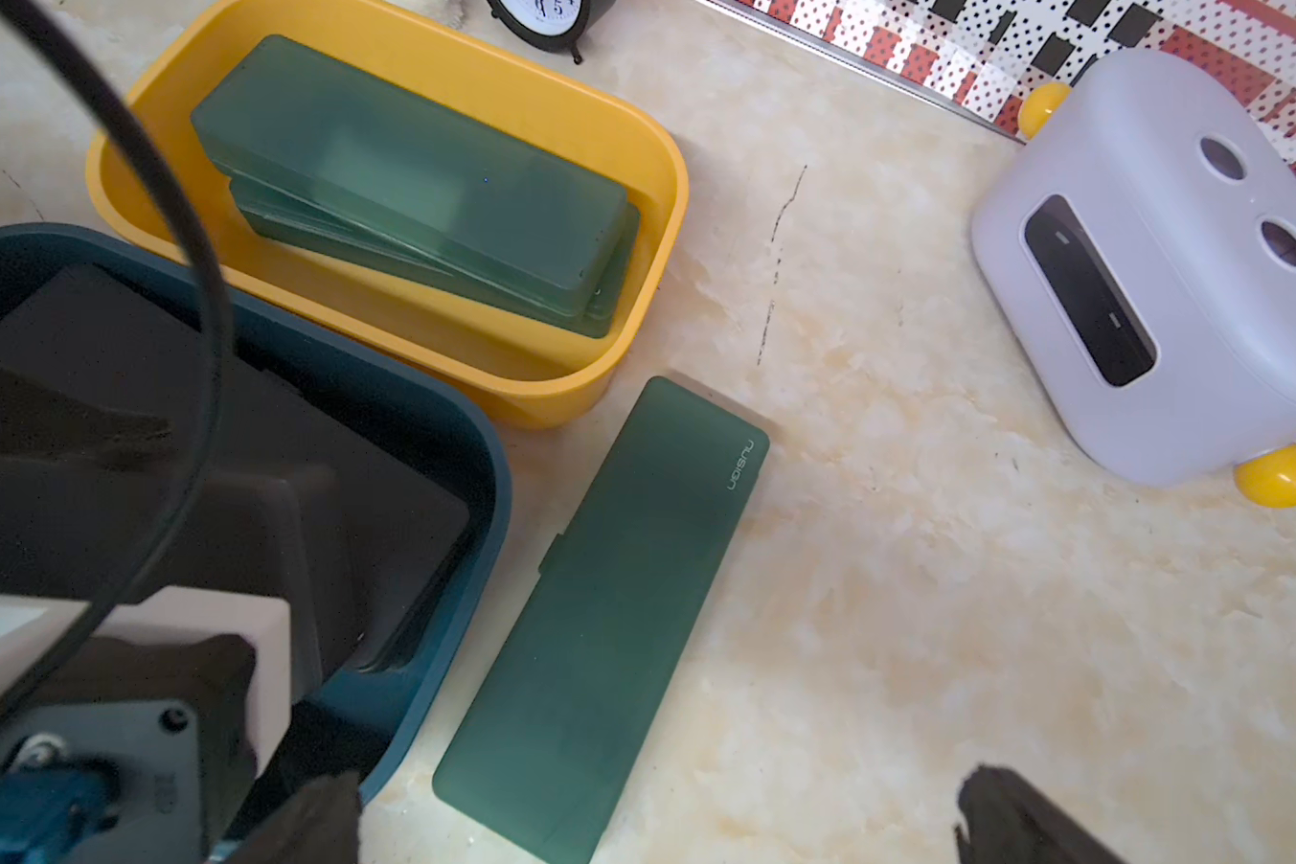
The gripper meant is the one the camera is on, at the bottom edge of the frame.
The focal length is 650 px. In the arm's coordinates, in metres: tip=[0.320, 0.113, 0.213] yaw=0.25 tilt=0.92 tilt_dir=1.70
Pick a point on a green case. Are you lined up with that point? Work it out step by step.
Green case: pixel (536, 764)
Spot straight below the gripper: (588, 804)
Offset right in the picture ≈ -0.022 m
Offset up in the picture ≈ 0.013 m
Picture right, in the arm's axes = (cos(yaw), sin(yaw)) = (cos(0.25), sin(0.25)) = (0.969, 0.247)
Picture up, in the arm's axes = (-sin(yaw), cos(yaw)) = (-0.247, 0.969)
Move = offset right × picture right + offset up × picture up = -0.022 × (0.969, 0.247) + 0.013 × (-0.247, 0.969) = (-0.025, 0.007) m
Goal = tip + move = (0.320, 0.113) + (-0.025, 0.007) = (0.295, 0.120) m
Distance to move = √((-0.025)² + 0.007²) = 0.026 m
Lined up (within 0.02 m)? 0.026 ≥ 0.02, so no
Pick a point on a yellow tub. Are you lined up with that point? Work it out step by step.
Yellow tub: pixel (421, 321)
Spot straight below the gripper: (588, 804)
Offset right in the picture ≈ -0.098 m
Offset up in the picture ≈ 0.214 m
Picture right, in the arm's axes = (cos(yaw), sin(yaw)) = (cos(0.25), sin(0.25)) = (0.969, 0.247)
Picture up, in the arm's axes = (-sin(yaw), cos(yaw)) = (-0.247, 0.969)
Move = offset right × picture right + offset up × picture up = -0.098 × (0.969, 0.247) + 0.214 × (-0.247, 0.969) = (-0.148, 0.183) m
Goal = tip + move = (0.320, 0.113) + (-0.148, 0.183) = (0.172, 0.296) m
Distance to move = √((-0.148)² + 0.183²) = 0.235 m
Lined up (within 0.02 m)? 0.235 ≥ 0.02, so no
